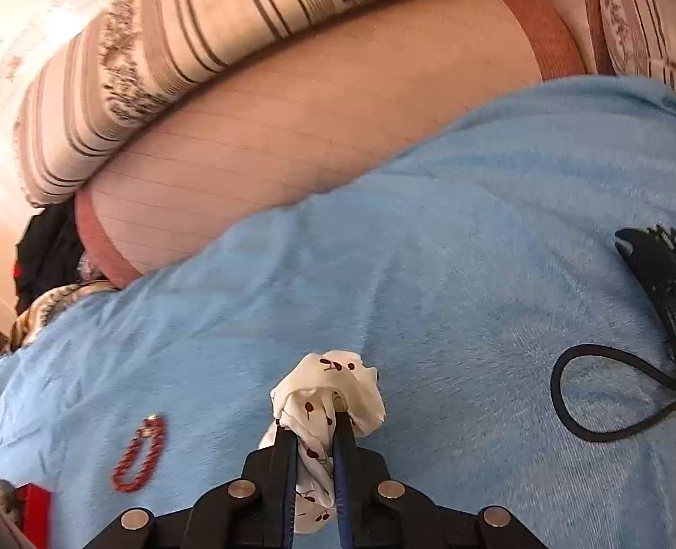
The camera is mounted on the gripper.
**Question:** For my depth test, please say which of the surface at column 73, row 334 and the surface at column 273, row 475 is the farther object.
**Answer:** The surface at column 73, row 334

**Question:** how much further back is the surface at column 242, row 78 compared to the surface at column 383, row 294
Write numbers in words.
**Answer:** One hundred sixteen millimetres

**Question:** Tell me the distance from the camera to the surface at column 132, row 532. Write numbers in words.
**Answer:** Forty-eight millimetres

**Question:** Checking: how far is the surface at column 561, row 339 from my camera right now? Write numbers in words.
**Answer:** One hundred fifty-four millimetres

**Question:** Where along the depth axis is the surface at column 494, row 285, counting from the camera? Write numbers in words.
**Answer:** One hundred ninety-six millimetres

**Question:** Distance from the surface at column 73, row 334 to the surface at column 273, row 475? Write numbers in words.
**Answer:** Five hundred thirty-six millimetres

